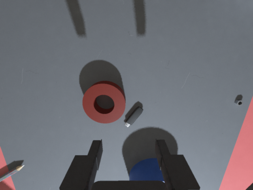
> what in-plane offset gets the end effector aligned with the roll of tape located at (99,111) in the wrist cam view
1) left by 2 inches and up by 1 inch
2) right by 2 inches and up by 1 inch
1)
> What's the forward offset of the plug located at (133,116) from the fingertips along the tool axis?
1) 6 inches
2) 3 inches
2)
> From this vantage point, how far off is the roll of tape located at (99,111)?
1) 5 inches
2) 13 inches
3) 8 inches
3)
